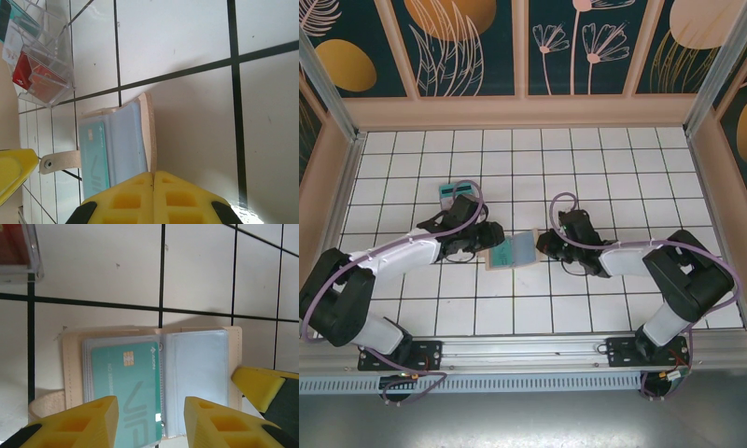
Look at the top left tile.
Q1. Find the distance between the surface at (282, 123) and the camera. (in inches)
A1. 3.0 in

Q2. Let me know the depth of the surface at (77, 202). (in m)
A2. 0.240 m

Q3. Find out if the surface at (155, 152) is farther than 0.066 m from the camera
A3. yes

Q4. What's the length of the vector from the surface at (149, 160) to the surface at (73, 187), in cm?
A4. 19.2 cm

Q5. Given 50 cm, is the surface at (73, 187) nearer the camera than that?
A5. yes

